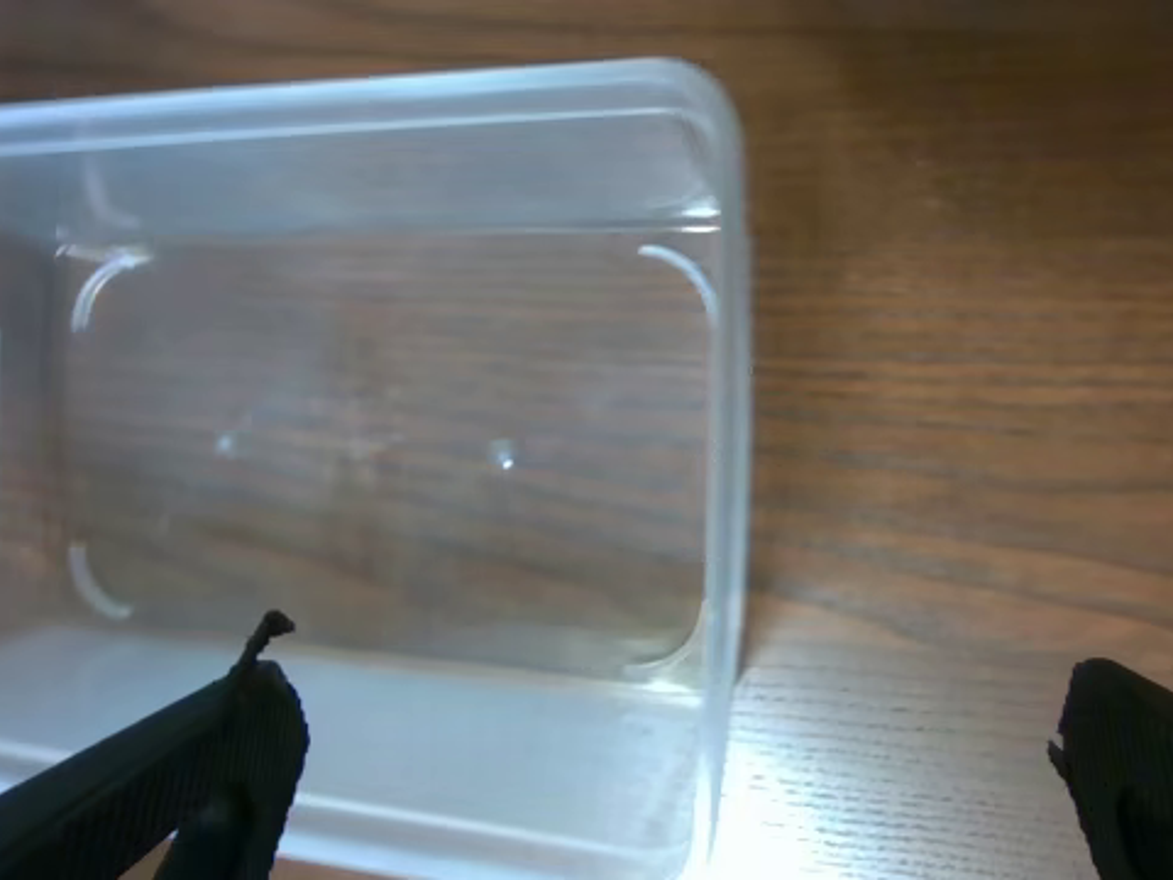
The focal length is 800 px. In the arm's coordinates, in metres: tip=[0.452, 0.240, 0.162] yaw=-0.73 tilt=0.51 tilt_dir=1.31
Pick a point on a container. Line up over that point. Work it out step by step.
Container: at (326, 319)
Going straight down, the gripper lands at: (803, 553)
Gap right in the image ~ -0.180 m
Gap up in the image ~ 0.083 m
Image right, in the arm's axes = (cos(yaw), sin(yaw)) = (cos(-0.73), sin(-0.73)) = (0.745, -0.667)
Image up, in the arm's axes = (-sin(yaw), cos(yaw)) = (0.667, 0.745)
Move = gap right * image right + gap up * image up = -0.180 * (0.745, -0.667) + 0.083 * (0.667, 0.745) = (-0.079, 0.182) m
Goal = tip + move = (0.452, 0.240) + (-0.079, 0.182) = (0.373, 0.422) m
Length of the move = sqrt((-0.079)**2 + 0.182**2) = 0.198 m
Lined up to begin with (within 0.02 m)? 0.198 >= 0.02, so no
